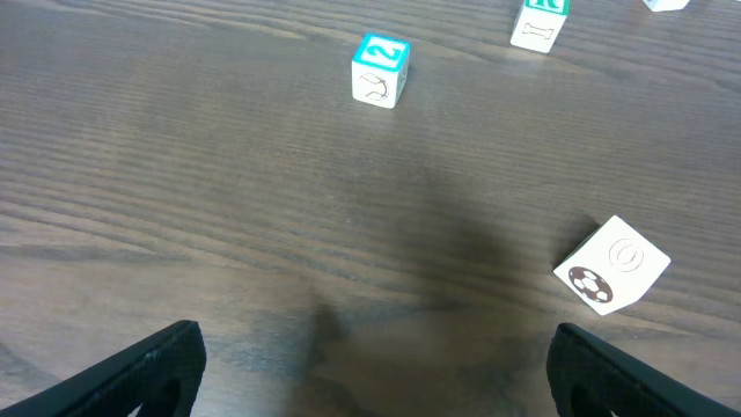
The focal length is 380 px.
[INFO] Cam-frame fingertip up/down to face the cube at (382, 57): Up
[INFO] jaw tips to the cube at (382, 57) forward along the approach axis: 170 mm
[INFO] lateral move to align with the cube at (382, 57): Right 6 mm
